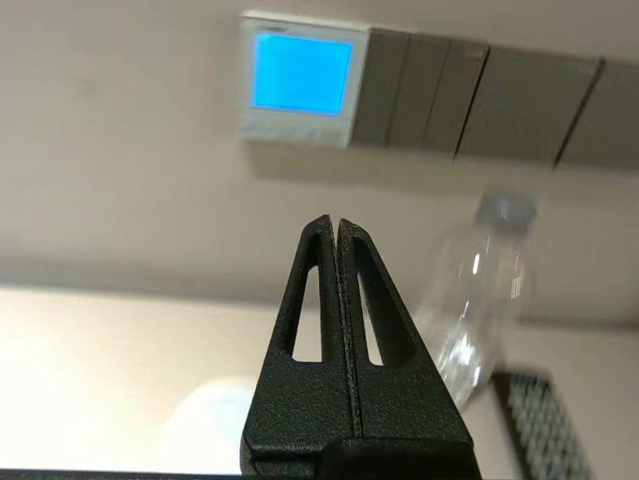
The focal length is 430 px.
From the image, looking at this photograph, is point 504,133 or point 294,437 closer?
point 294,437

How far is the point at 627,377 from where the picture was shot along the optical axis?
0.42 meters

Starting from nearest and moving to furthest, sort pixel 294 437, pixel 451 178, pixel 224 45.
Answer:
pixel 294 437 < pixel 224 45 < pixel 451 178

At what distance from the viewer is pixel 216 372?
36.7 cm

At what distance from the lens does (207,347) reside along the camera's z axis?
1.267 feet

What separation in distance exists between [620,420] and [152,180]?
45.8cm

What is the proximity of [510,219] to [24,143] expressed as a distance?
14.98 inches

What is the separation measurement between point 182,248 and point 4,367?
177 mm

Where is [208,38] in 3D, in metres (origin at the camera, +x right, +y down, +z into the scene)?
(-0.081, -0.146, 0.311)

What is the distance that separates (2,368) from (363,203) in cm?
33.5

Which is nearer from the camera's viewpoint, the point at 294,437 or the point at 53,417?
the point at 294,437

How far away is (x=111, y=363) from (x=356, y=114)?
28.8 centimetres

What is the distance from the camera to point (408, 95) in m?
0.32

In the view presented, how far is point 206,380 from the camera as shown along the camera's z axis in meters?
0.36

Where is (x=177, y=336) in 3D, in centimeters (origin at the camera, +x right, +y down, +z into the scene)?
(-13.1, 8.9, 39.1)

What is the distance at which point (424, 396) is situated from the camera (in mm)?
75

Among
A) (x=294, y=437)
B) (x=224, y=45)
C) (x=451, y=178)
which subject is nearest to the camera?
(x=294, y=437)

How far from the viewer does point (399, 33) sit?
0.30 m

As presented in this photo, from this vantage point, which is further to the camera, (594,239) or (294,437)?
(594,239)

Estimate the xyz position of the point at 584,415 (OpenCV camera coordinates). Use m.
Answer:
(0.228, 0.152, 0.379)

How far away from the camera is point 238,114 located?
326 millimetres

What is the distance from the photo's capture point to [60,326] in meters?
0.38

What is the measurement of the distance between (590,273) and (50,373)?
514 mm
